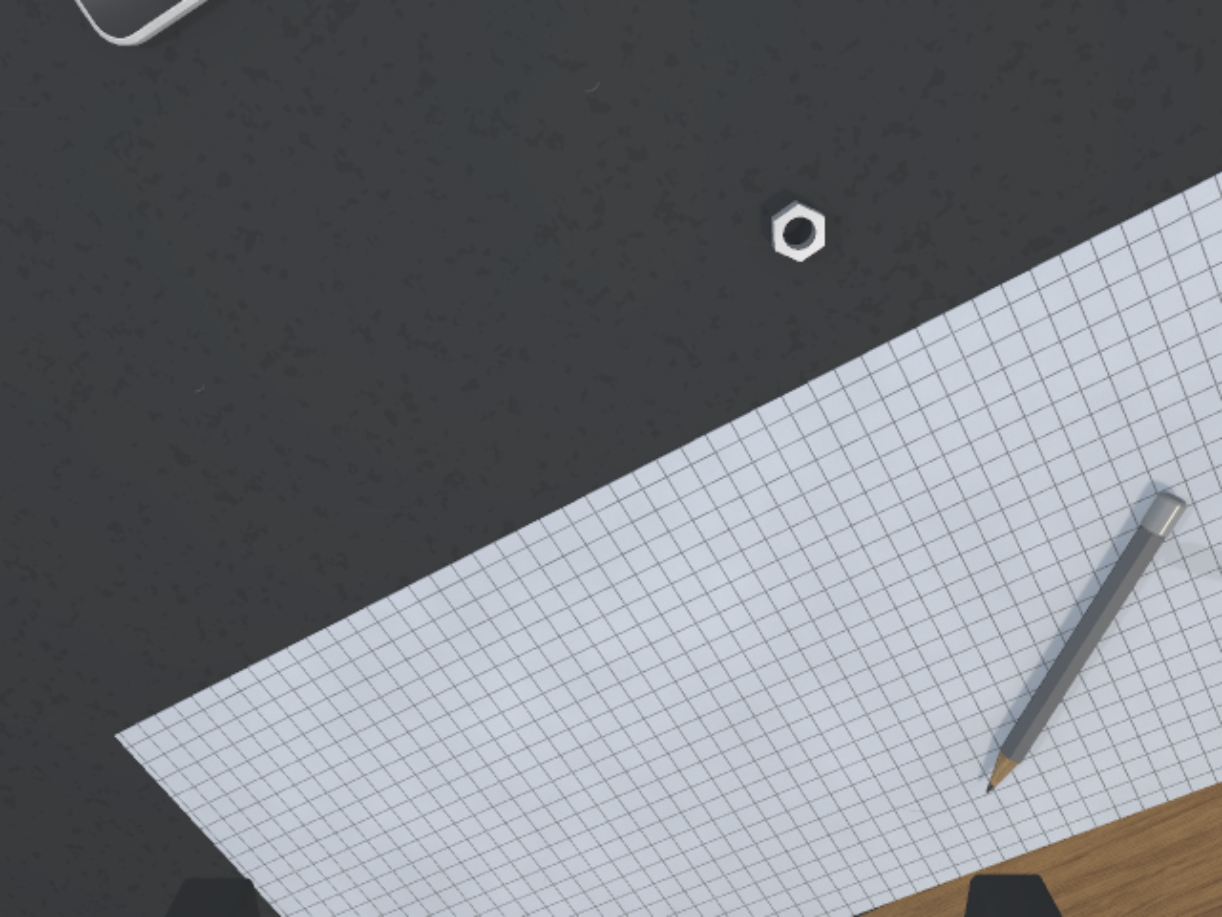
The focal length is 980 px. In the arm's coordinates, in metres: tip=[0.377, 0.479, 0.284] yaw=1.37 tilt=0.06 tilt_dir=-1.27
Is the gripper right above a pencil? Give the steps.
Pencil: pixel (1089, 631)
Going straight down, the gripper lands at: (645, 328)
Error right in the image ≈ 0.166 m
Error up in the image ≈ -0.111 m
Image right, in the arm's axes = (cos(yaw), sin(yaw)) = (cos(1.37), sin(1.37)) = (0.199, 0.980)
Image up, in the arm's axes = (-sin(yaw), cos(yaw)) = (-0.980, 0.199)
Move = error right × image right + error up × image up = 0.166 × (0.199, 0.980) + (-0.111) × (-0.980, 0.199) = (0.142, 0.141) m
Goal = tip + move = (0.377, 0.479) + (0.142, 0.141) = (0.519, 0.620) m
Length of the move = √(0.142² + 0.141²) = 0.200 m
Lined up (within 0.02 m)? 0.200 ≥ 0.02, so no
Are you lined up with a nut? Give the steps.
Nut: pixel (816, 232)
Going straight down, the gripper lands at: (645, 328)
Error right in the image ≈ 0.054 m
Error up in the image ≈ 0.035 m
Image right, in the arm's axes = (cos(yaw), sin(yaw)) = (cos(1.37), sin(1.37)) = (0.199, 0.980)
Image up, in the arm's axes = (-sin(yaw), cos(yaw)) = (-0.980, 0.199)
Move = error right × image right + error up × image up = 0.054 × (0.199, 0.980) + 0.035 × (-0.980, 0.199) = (-0.024, 0.060) m
Goal = tip + move = (0.377, 0.479) + (-0.024, 0.060) = (0.353, 0.539) m
Length of the move = √((-0.024)² + 0.060²) = 0.065 m
Lined up (within 0.02 m)? 0.065 ≥ 0.02, so no
